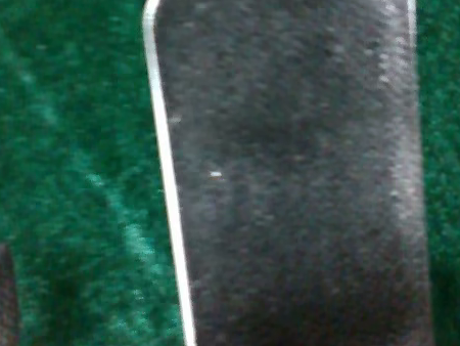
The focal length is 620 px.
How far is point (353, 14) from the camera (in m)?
0.125
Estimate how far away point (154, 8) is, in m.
0.126
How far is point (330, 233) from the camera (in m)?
0.133
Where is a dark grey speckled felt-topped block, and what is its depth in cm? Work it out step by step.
Location: (280, 50)
Edges: (162, 166), (420, 151)
Size in the image = √((420 - 162)² + (166 - 151)²) = 258 px
True size ≈ 5.4 cm
Depth = focal length × true size / size in the image = 620 × 5.4 / 258 = 13.0 cm
